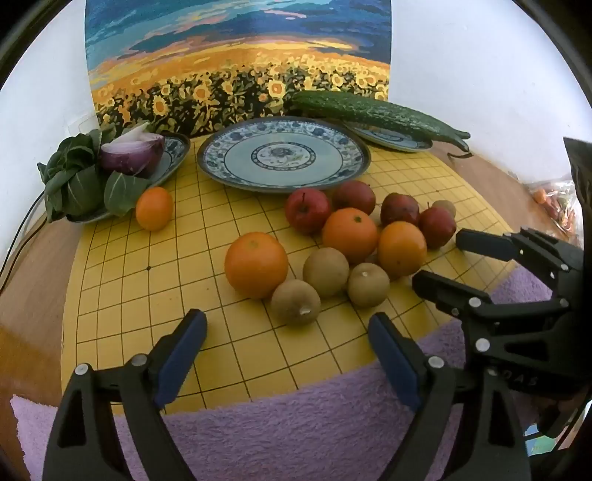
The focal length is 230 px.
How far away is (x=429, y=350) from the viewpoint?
9.8 cm

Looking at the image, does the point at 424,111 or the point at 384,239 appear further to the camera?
the point at 424,111

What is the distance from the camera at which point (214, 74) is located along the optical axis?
231 millimetres

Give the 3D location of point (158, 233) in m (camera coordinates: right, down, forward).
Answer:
(-0.102, -0.015, 0.161)

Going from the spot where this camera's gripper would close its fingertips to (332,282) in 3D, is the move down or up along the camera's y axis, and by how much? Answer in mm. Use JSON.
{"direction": "up", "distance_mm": 19}

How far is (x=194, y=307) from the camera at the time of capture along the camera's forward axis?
0.406 ft

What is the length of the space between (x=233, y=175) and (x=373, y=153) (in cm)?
17.1

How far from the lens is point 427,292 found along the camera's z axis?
4.67 inches

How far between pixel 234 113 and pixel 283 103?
7.8cm

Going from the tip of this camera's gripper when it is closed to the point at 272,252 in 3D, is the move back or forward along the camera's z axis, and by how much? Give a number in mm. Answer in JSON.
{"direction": "back", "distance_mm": 18}

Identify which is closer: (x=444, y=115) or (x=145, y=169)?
(x=145, y=169)

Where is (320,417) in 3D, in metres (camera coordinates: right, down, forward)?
(0.016, 0.075, 0.083)

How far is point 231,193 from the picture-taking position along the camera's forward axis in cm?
18.9

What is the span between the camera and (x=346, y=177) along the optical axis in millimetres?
171

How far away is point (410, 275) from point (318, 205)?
0.260ft

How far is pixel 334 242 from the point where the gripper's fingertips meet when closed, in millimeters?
50

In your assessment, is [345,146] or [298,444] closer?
[298,444]

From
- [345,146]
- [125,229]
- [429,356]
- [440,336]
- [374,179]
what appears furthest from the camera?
[345,146]

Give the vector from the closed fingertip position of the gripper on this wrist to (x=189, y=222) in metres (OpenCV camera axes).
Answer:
(-0.076, -0.058, 0.037)

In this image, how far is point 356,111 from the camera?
248 mm

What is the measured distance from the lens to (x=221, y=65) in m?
0.224

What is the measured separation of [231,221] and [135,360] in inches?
4.87

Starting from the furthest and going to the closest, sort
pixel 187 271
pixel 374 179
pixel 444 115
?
pixel 444 115, pixel 374 179, pixel 187 271

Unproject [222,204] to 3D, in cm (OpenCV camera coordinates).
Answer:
(-5.3, -4.0, 18.1)

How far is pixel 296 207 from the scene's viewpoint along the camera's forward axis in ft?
0.471

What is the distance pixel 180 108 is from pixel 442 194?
1.169 feet

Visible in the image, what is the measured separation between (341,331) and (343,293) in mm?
24
